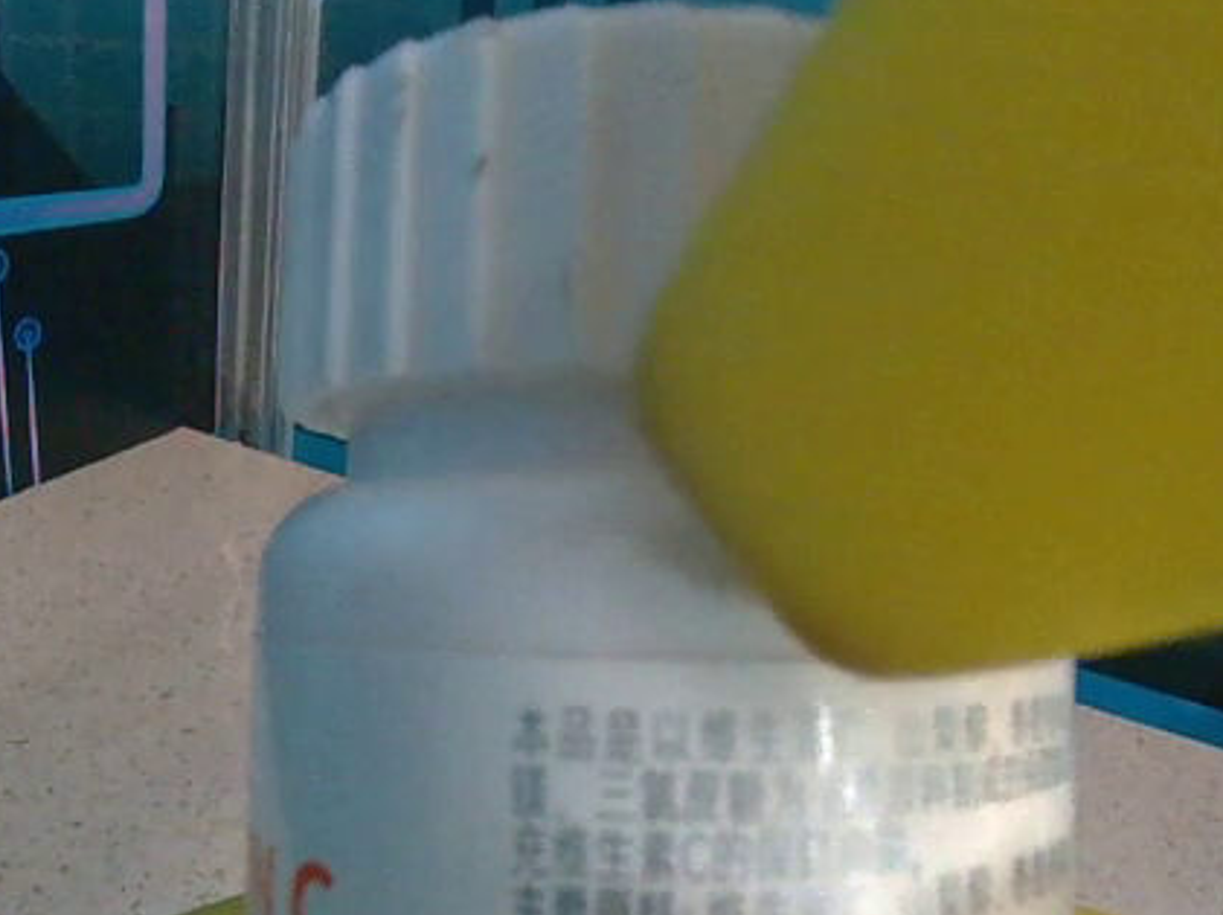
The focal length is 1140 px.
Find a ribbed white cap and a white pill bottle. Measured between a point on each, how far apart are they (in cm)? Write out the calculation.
Ribbed white cap: at (501, 184), depth ≈ 4.8 cm
White pill bottle: at (649, 910), depth ≈ 4.5 cm
Difference in the image plane ≈ 3.0 cm
Depth difference = 4.8 - 4.5 = 0.3 cm
Total distance = sqrt(difference in the image plane^2 + depth difference^2) = sqrt(3.0^2 + 0.3^2) = 3.0 cm
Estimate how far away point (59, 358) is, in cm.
61.0
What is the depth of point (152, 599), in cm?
53.5
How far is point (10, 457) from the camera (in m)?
0.596
